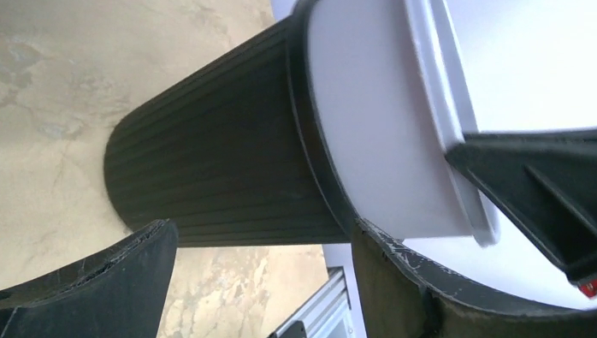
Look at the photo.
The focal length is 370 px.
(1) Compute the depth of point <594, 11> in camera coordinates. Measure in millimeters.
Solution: Depth: 559 mm.
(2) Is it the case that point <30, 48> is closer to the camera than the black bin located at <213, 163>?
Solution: No.
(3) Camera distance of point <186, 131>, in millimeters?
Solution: About 306 mm.
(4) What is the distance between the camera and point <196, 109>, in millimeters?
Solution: 302 mm from the camera.
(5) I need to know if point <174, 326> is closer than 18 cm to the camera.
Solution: No.
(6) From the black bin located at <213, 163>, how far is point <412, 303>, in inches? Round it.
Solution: I'd say 9 in.
